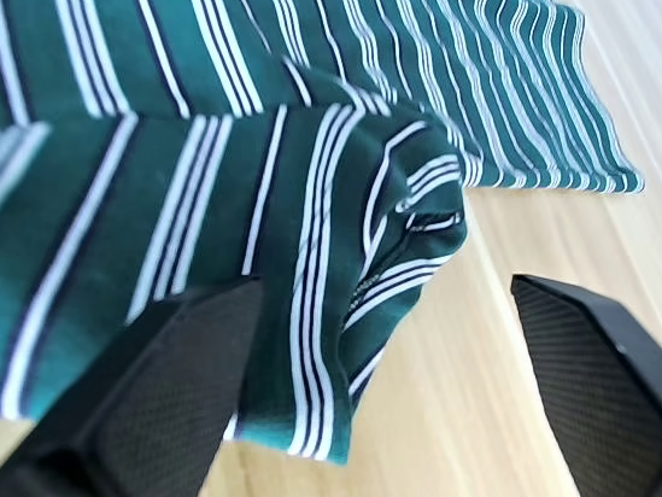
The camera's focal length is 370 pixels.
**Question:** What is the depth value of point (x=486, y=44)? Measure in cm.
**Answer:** about 26.1cm

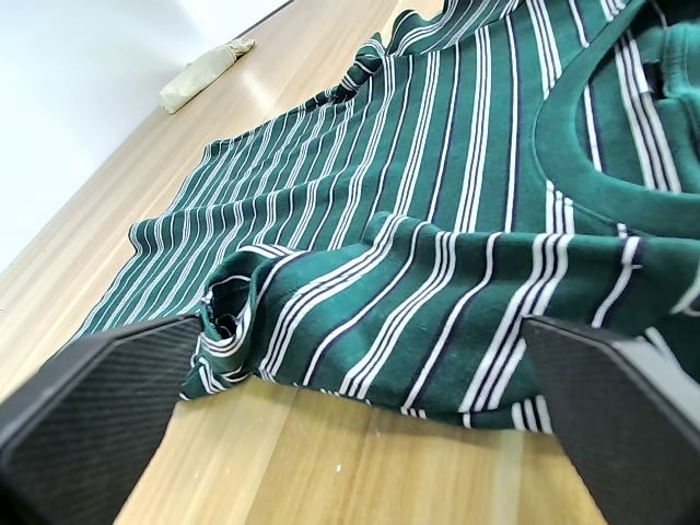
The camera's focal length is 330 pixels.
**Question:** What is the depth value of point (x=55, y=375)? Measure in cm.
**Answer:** about 5.4cm

